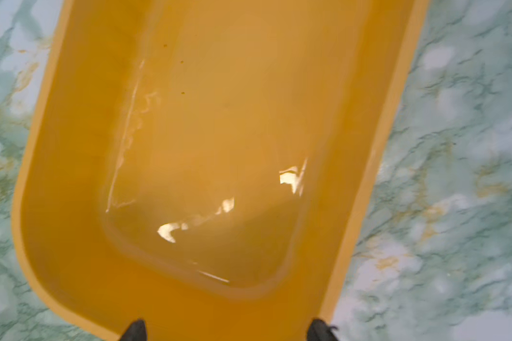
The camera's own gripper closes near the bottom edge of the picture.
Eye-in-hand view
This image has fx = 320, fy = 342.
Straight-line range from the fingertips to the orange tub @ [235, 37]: 171mm.
